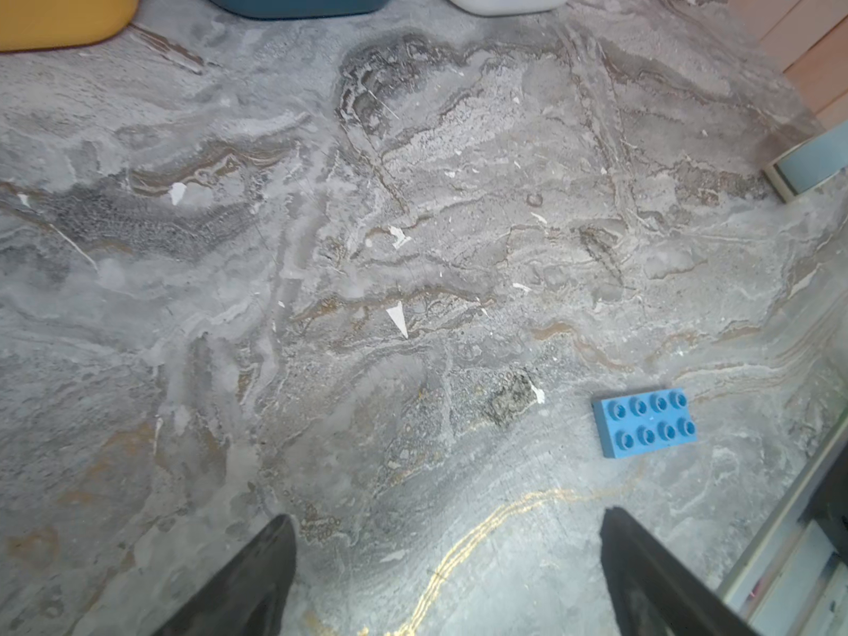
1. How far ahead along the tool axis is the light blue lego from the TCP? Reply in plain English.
The light blue lego: 10.5 cm.
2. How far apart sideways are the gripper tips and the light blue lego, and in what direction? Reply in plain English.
Maybe 11.8 cm to the right.
